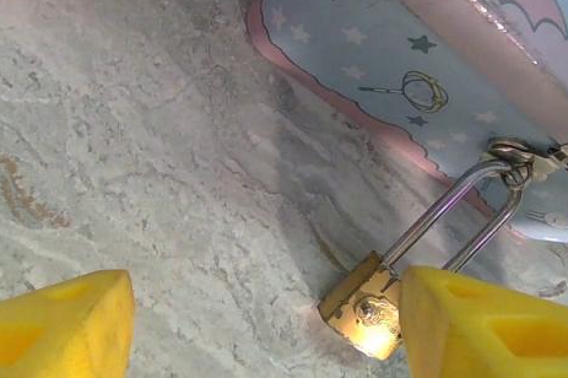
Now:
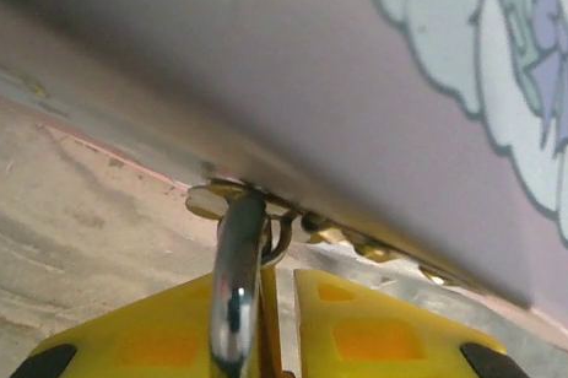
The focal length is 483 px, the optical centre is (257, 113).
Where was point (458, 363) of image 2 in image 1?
on the gripper
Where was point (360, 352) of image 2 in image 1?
on the gripper
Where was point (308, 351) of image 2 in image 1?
on the gripper
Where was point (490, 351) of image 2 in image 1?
on the gripper
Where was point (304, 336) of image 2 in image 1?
on the gripper
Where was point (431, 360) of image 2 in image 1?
on the gripper
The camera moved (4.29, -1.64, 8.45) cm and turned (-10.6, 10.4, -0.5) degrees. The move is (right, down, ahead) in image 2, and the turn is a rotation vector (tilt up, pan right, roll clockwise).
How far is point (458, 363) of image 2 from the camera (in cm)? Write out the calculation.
Match in image 1: it moves with the camera, so can't triangulate
Depth by eye ≈ 5.8 cm
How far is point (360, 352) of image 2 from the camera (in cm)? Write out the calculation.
Match in image 1: it moves with the camera, so can't triangulate
Depth by eye ≈ 6.3 cm
